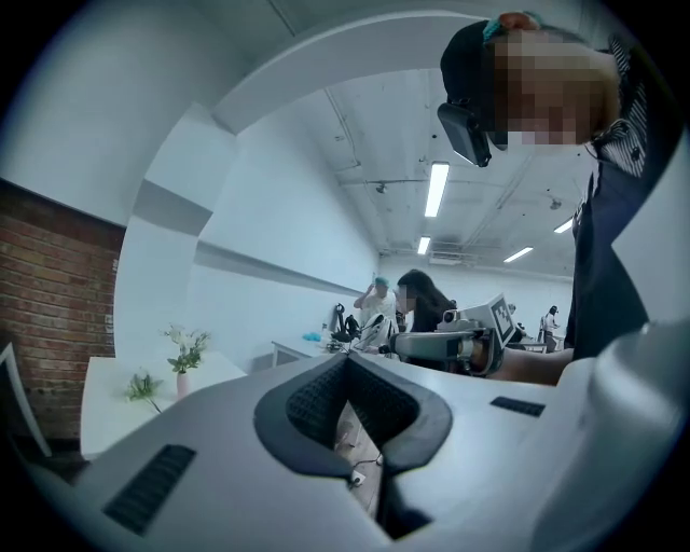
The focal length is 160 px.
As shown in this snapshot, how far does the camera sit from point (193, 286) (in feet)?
2.886

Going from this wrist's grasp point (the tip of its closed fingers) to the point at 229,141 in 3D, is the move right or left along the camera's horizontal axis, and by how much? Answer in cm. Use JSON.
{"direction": "left", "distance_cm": 69.0}

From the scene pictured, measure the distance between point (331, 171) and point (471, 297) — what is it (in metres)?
4.915

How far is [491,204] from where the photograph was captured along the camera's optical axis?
2.457m

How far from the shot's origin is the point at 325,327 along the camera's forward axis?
256.0 cm

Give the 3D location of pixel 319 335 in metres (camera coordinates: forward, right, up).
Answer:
(1.733, -0.286, -0.666)

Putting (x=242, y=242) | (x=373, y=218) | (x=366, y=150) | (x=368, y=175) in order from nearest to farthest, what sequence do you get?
(x=242, y=242) → (x=366, y=150) → (x=368, y=175) → (x=373, y=218)

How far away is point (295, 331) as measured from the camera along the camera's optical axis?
6.556ft

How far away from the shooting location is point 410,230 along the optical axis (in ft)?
12.788

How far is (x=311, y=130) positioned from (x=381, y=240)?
10.989 feet

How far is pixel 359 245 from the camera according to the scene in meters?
3.505

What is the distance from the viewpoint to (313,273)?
198.6 cm

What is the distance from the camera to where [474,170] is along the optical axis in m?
1.868

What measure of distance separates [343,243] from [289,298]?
4.411ft

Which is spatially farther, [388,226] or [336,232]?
[388,226]

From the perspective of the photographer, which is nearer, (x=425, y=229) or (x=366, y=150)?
(x=366, y=150)

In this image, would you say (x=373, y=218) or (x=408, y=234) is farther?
(x=408, y=234)

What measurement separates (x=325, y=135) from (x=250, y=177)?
1178 mm

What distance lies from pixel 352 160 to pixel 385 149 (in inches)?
19.07

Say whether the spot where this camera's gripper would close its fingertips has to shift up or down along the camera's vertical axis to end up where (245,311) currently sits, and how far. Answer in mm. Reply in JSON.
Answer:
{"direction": "down", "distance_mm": 261}

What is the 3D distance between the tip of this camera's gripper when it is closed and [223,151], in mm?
1175

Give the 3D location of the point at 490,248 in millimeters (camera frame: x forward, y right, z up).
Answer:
(4029, 4457, 846)

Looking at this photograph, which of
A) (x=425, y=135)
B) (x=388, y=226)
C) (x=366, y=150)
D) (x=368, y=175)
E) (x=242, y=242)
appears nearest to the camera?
(x=242, y=242)

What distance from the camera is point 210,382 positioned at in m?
0.560

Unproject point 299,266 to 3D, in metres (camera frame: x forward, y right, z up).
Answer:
(1.725, -0.501, 0.098)

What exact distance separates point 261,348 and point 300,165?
1.978 m

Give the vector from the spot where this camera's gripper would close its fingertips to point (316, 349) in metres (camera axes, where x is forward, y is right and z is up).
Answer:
(1.290, -0.273, -0.623)
